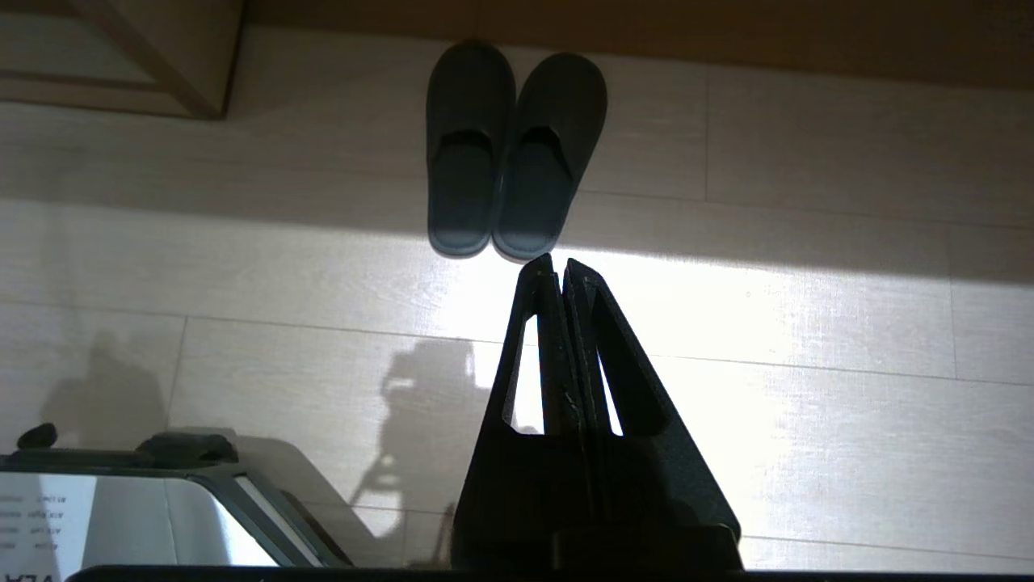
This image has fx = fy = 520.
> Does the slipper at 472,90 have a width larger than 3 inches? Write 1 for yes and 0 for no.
1
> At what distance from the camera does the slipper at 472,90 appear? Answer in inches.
24.5
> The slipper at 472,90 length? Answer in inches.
10.5
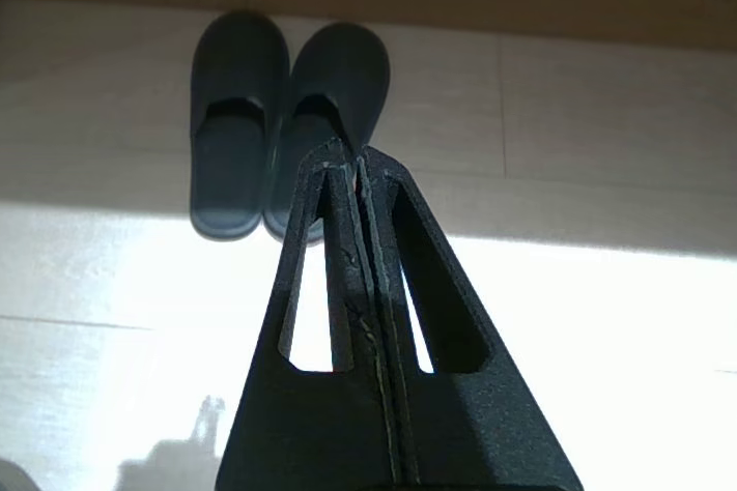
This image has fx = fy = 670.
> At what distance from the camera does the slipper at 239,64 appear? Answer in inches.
28.8
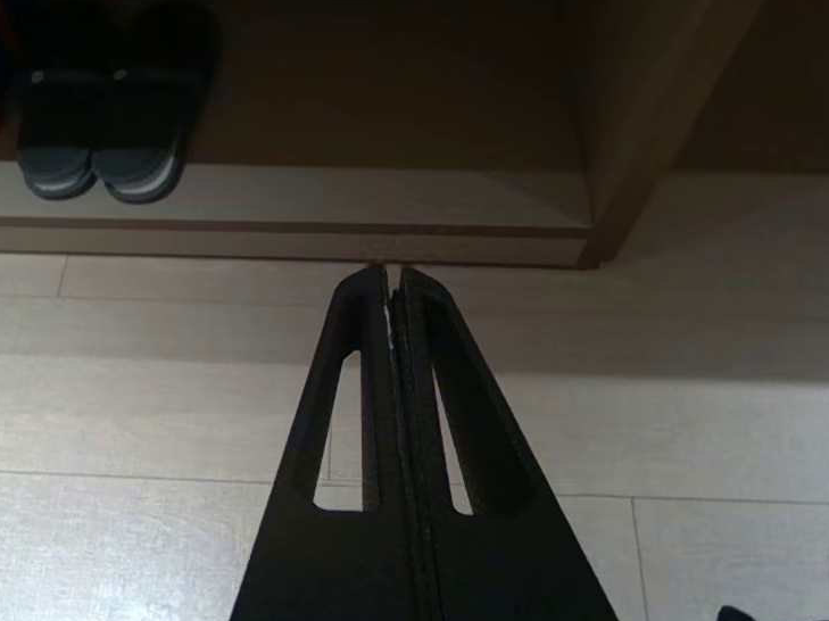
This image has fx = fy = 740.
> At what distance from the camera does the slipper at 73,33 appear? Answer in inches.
33.1
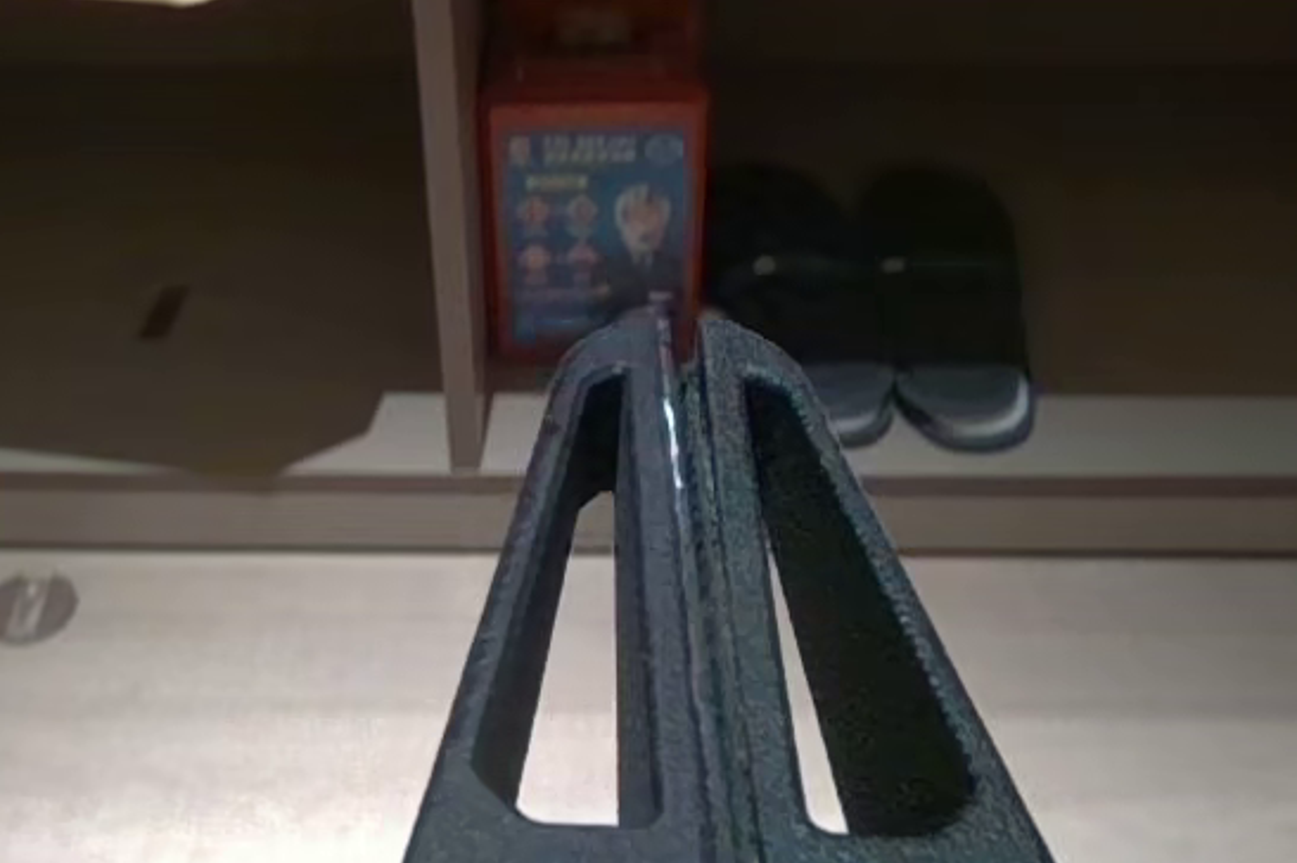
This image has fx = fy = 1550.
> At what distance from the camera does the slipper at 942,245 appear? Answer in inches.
41.6
